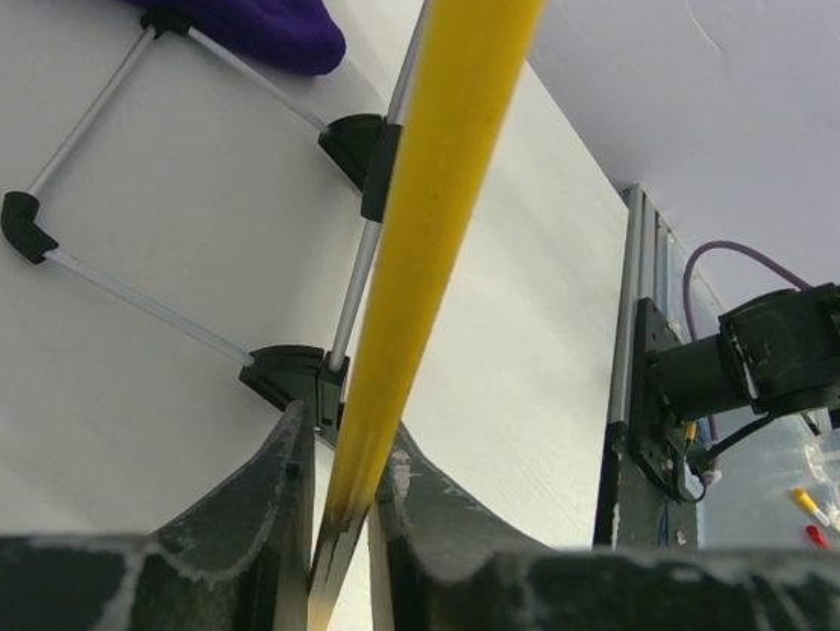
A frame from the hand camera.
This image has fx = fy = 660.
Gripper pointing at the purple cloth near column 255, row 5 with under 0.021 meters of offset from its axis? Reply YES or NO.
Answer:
NO
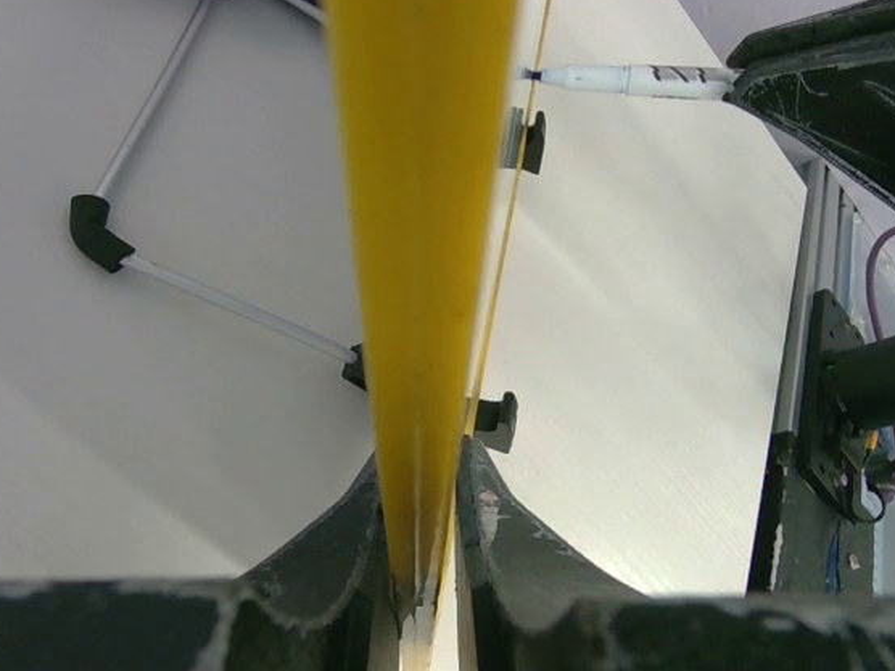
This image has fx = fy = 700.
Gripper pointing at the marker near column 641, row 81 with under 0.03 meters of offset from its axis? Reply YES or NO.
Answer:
NO
